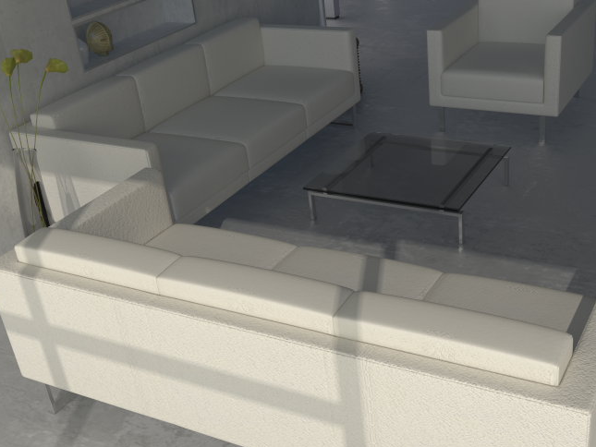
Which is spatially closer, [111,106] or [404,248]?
[404,248]

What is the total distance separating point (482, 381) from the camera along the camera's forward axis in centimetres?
183

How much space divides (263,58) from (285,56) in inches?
6.2

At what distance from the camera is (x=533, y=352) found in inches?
71.2

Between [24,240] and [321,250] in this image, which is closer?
[24,240]

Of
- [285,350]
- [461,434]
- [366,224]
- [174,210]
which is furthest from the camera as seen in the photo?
[366,224]

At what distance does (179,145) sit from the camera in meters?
3.97

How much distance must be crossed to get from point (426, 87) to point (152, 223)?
9.52ft

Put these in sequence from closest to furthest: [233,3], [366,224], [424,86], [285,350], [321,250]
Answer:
[285,350]
[321,250]
[366,224]
[233,3]
[424,86]

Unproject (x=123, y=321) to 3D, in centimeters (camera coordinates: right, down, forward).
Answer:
(-50, 28, 238)

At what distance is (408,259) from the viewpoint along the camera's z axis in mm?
3526

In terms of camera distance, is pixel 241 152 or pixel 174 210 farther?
pixel 241 152

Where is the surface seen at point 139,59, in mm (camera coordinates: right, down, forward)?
(-845, -873, 4475)

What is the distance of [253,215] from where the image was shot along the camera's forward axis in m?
4.08

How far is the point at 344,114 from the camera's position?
17.1ft

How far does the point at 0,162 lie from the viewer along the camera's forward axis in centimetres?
380

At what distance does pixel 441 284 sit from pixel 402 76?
341 cm

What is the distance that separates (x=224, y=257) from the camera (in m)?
2.93

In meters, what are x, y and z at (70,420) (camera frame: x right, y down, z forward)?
(-0.78, 0.68, 2.82)

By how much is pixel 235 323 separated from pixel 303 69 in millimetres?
2949

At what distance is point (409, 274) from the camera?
8.84 ft

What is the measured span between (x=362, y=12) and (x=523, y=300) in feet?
18.2

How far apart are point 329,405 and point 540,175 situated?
7.98ft
